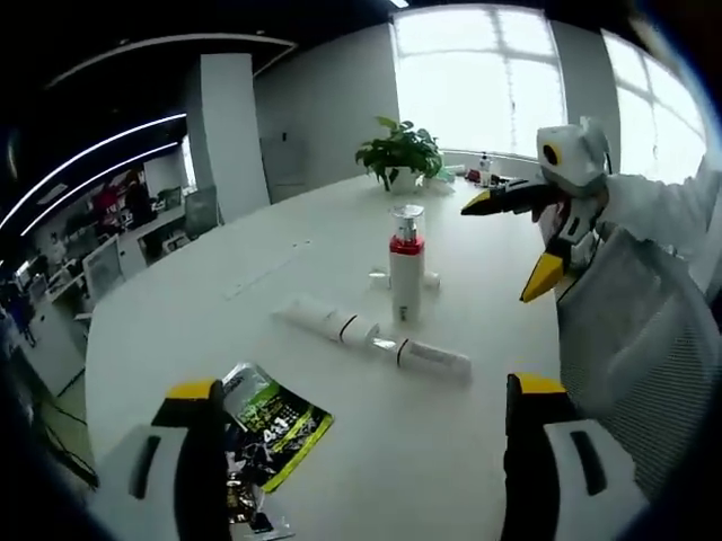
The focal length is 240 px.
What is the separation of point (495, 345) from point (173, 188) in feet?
13.32

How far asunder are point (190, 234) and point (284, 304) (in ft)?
6.42

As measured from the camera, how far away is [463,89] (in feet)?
5.61

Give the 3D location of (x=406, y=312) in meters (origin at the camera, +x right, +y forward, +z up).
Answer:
(0.054, 0.310, -0.056)

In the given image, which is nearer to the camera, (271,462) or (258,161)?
(271,462)

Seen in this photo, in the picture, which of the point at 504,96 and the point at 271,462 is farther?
the point at 504,96

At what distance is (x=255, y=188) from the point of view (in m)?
2.66

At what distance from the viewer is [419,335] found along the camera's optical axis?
311 millimetres

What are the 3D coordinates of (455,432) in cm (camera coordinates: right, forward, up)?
(8.9, 18.6, -16.2)

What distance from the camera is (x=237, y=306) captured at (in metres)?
0.40

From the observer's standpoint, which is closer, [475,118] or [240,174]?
[475,118]

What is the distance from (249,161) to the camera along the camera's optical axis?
2474mm

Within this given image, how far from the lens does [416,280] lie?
0.929 ft

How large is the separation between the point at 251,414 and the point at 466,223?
0.69m

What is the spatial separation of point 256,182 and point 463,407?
3.12m

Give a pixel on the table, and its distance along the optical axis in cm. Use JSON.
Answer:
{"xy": [169, 327], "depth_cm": 34.7}

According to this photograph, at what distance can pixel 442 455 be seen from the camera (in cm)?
16.6

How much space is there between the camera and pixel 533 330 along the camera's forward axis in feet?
0.92
